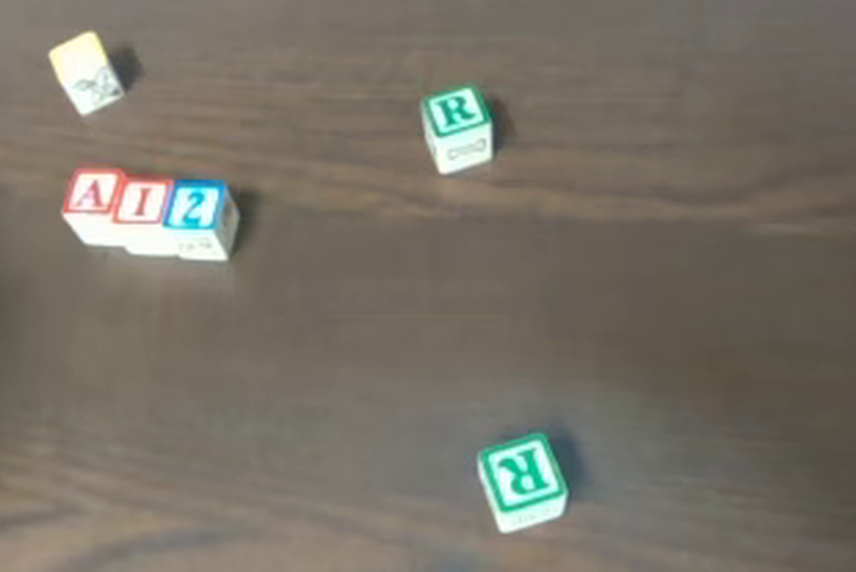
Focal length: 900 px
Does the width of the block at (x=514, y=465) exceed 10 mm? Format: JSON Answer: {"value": true}
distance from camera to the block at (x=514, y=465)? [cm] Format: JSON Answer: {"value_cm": 37.9}
